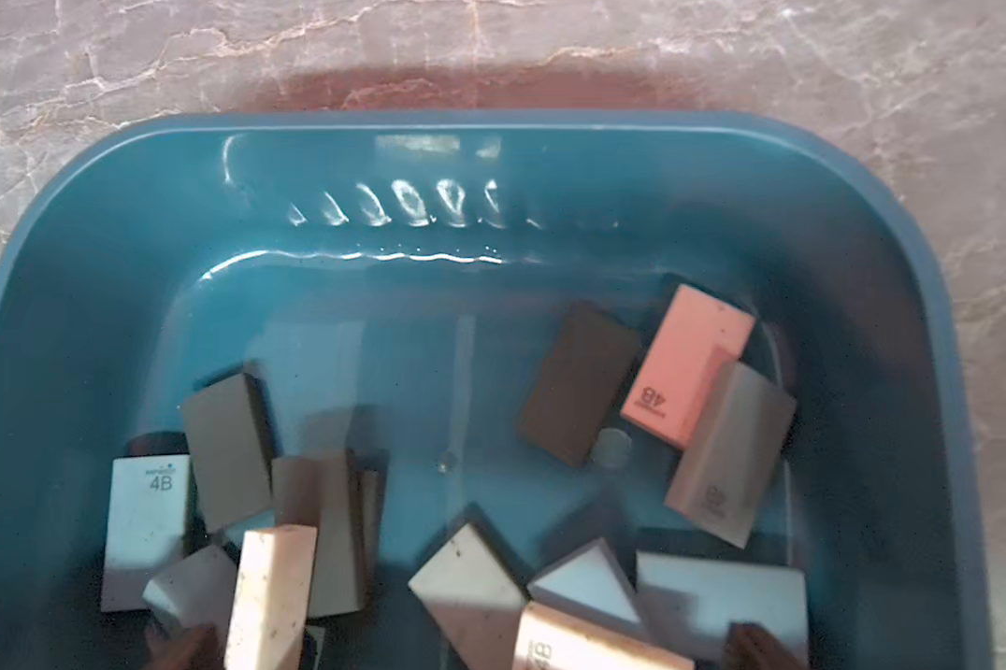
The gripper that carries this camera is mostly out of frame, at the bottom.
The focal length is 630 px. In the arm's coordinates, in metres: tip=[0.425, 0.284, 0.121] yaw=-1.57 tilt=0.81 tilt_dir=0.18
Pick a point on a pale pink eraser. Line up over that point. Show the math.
Pale pink eraser: at (703, 330)
Spot straight below the gripper: (530, 613)
Offset right in the image ≈ 0.054 m
Offset up in the image ≈ 0.076 m
Image right, in the arm's axes = (cos(yaw), sin(yaw)) = (cos(-1.57), sin(-1.57)) = (0.001, -1.000)
Image up, in the arm's axes = (-sin(yaw), cos(yaw)) = (1.000, 0.001)
Move = offset right * image right + offset up * image up = 0.054 * (0.001, -1.000) + 0.076 * (1.000, 0.001) = (0.076, -0.054) m
New position = tip + move = (0.425, 0.284) + (0.076, -0.054) = (0.501, 0.230) m
Length of the move = sqrt(0.076^2 + (-0.054)^2) = 0.093 m
Lined up before moving (within 0.02 m)? 0.093 >= 0.02, so no
